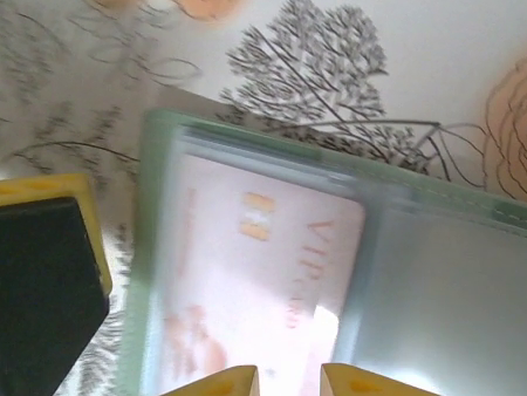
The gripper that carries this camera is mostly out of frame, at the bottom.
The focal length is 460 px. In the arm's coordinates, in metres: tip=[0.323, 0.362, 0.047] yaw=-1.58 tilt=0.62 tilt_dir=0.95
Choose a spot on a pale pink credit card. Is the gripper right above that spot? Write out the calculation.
Pale pink credit card: pixel (258, 270)
Spot straight below the gripper: (351, 332)
Error right in the image ≈ -0.029 m
Error up in the image ≈ 0.015 m
Image right, in the arm's axes = (cos(yaw), sin(yaw)) = (cos(-1.58), sin(-1.58)) = (-0.009, -1.000)
Image up, in the arm's axes = (-sin(yaw), cos(yaw)) = (1.000, -0.009)
Move = error right × image right + error up × image up = -0.029 × (-0.009, -1.000) + 0.015 × (1.000, -0.009) = (0.015, 0.029) m
New position = tip + move = (0.323, 0.362) + (0.015, 0.029) = (0.338, 0.391) m
Length of the move = √(0.015² + 0.029²) = 0.033 m
Lined up (within 0.02 m)? 0.033 ≥ 0.02, so no
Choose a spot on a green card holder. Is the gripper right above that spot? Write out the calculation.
Green card holder: pixel (515, 316)
Spot straight below the gripper: (351, 332)
Error right in the image ≈ 0.039 m
Error up in the image ≈ 0.010 m
Image right, in the arm's axes = (cos(yaw), sin(yaw)) = (cos(-1.58), sin(-1.58)) = (-0.009, -1.000)
Image up, in the arm's axes = (-sin(yaw), cos(yaw)) = (1.000, -0.009)
Move = error right × image right + error up × image up = 0.039 × (-0.009, -1.000) + 0.010 × (1.000, -0.009) = (0.010, -0.039) m
New position = tip + move = (0.323, 0.362) + (0.010, -0.039) = (0.333, 0.323) m
Length of the move = √(0.010² + (-0.039)²) = 0.040 m
Lined up (within 0.02 m)? 0.040 ≥ 0.02, so no
